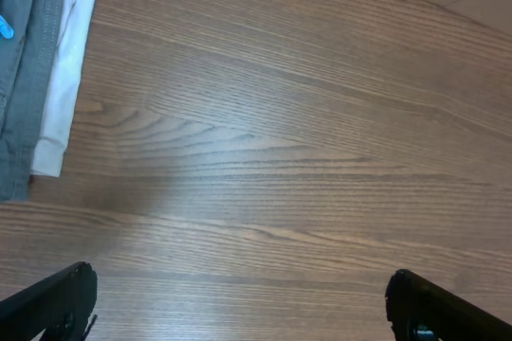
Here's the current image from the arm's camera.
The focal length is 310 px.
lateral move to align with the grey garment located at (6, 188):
23 centimetres left.
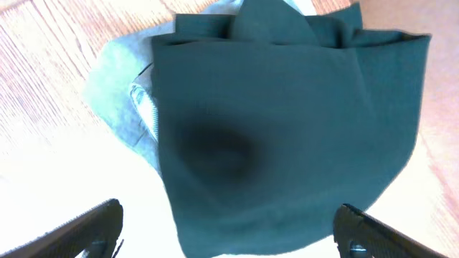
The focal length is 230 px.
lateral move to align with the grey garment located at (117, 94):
13 centimetres left.
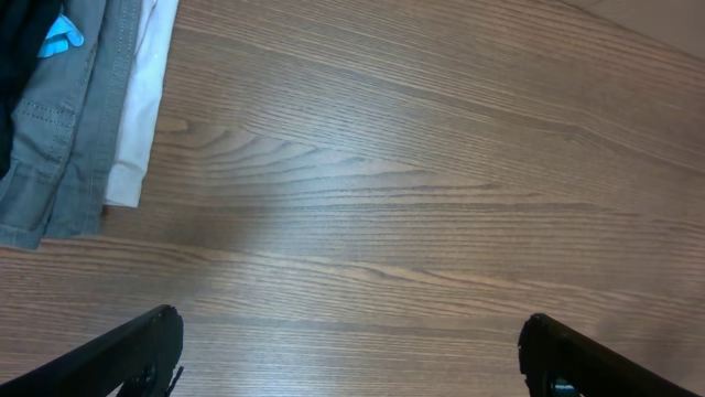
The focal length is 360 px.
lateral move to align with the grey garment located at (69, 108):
22 centimetres left.
